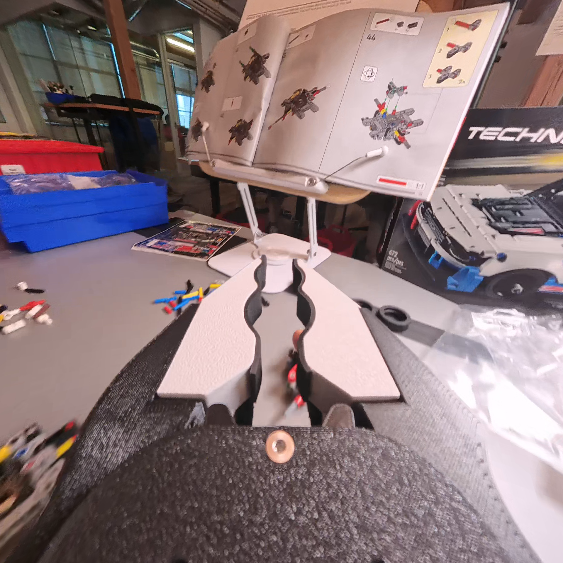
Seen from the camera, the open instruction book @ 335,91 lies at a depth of 29.6cm.
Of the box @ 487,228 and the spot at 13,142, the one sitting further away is the spot at 13,142.
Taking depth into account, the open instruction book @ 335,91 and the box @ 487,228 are 27.4cm apart.
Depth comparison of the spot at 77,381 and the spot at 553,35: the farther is the spot at 553,35.
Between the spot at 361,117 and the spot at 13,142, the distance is 106.1cm.
